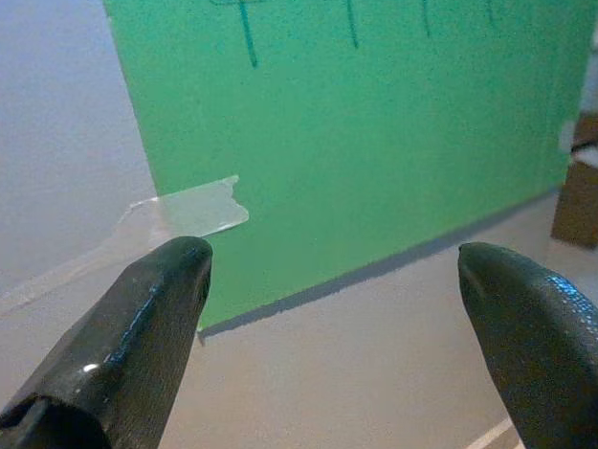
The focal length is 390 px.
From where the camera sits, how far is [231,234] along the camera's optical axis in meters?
0.355

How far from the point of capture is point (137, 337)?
62mm

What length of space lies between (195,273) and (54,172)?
0.819ft

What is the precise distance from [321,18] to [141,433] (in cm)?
34.4

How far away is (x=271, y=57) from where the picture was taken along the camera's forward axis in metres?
0.320

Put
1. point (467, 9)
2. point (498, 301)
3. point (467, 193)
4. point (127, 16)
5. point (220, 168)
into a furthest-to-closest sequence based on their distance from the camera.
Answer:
point (467, 193), point (467, 9), point (220, 168), point (127, 16), point (498, 301)

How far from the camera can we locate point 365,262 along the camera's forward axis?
45.3 cm

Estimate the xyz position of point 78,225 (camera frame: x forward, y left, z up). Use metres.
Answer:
(0.295, 0.168, -0.001)

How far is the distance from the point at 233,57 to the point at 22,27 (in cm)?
13.8

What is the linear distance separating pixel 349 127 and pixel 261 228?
5.16 inches

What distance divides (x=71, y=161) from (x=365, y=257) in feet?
1.008

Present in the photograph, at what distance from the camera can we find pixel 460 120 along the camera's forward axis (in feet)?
1.493

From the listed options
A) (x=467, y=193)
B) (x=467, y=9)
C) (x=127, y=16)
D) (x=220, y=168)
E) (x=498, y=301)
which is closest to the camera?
(x=498, y=301)

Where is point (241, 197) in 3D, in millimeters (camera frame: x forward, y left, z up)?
(348, 52, 24)

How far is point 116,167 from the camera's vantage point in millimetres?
294

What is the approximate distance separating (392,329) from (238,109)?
1.199 feet

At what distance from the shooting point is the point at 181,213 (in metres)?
0.327

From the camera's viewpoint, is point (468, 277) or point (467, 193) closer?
point (468, 277)

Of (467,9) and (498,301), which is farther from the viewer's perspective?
(467,9)

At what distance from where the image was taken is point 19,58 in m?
0.251

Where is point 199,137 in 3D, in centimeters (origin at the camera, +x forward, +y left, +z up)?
(31.5, 8.1, 7.0)

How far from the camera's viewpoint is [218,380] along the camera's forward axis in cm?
40.6

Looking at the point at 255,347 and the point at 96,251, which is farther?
the point at 255,347
